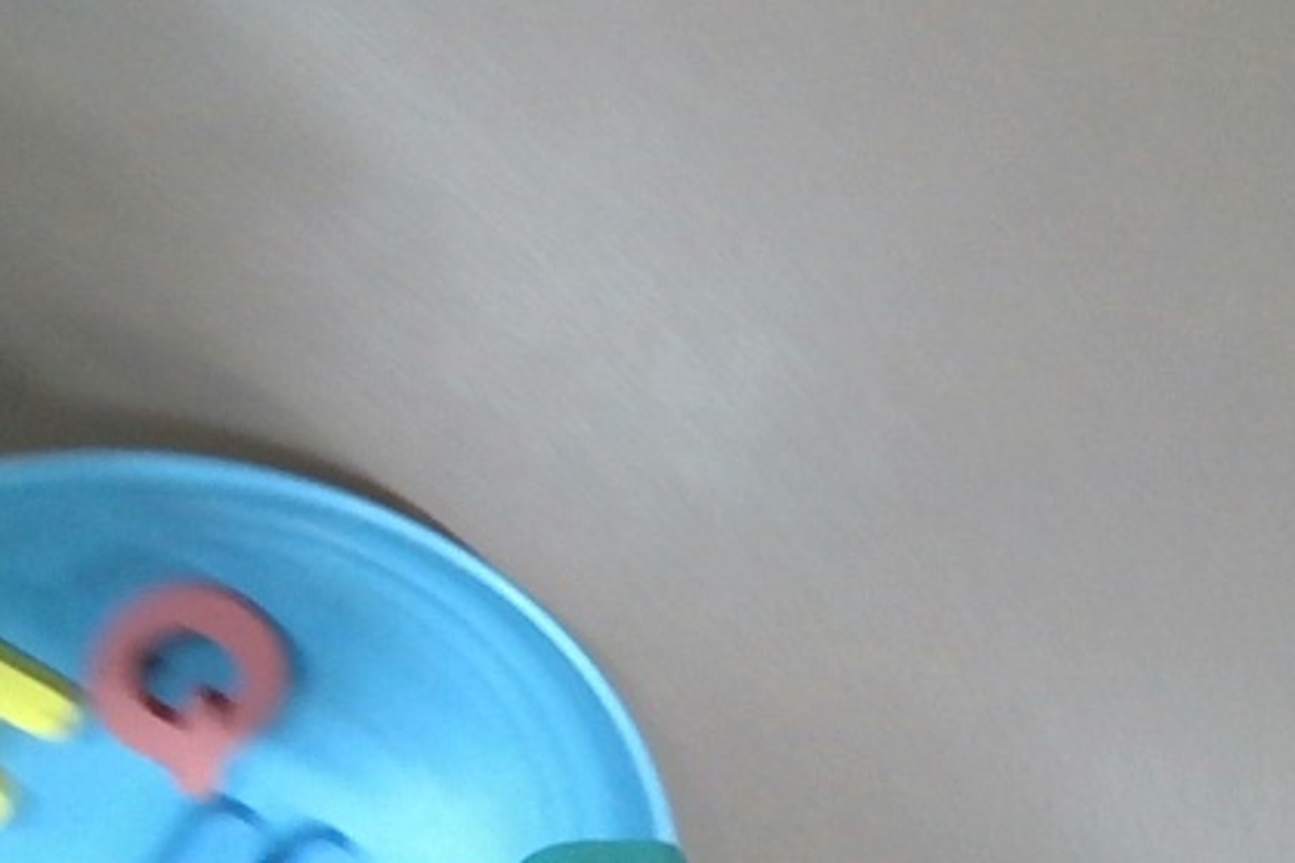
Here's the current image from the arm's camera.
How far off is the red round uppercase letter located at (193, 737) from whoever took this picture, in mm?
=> 211 mm
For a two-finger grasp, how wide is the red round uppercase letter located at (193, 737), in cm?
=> 3.0 cm
